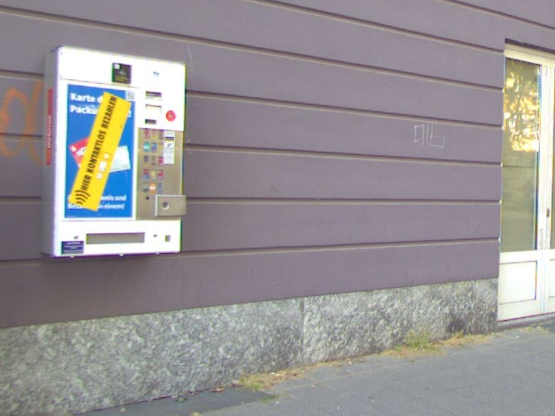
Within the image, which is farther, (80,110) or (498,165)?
(498,165)

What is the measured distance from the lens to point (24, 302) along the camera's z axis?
4.24m

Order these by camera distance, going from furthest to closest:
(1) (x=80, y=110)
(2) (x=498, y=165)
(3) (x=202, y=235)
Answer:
1. (2) (x=498, y=165)
2. (3) (x=202, y=235)
3. (1) (x=80, y=110)

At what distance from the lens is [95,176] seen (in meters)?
4.14

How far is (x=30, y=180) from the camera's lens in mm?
4244

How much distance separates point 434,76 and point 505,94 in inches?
39.9

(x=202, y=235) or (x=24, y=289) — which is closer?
(x=24, y=289)

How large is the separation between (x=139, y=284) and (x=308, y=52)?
71.9 inches

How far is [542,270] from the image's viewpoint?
6834mm

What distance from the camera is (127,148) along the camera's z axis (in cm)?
421

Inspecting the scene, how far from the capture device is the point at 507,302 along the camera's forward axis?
6564mm

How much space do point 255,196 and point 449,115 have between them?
189 cm

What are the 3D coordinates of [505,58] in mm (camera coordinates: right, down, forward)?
(1944, -1236, 6219)

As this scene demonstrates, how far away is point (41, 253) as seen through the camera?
4.27 meters

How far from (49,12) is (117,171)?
35.1 inches

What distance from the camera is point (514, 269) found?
6628mm

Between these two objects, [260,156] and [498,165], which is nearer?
[260,156]

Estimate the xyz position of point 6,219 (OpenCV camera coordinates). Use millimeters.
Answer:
(-1345, 51, 4176)

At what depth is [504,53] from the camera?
6245 mm

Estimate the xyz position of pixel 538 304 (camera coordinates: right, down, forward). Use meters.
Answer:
(2.45, 0.88, 6.82)

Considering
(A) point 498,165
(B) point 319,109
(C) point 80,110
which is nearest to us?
(C) point 80,110

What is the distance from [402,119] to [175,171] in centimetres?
202

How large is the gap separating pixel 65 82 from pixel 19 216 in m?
0.72
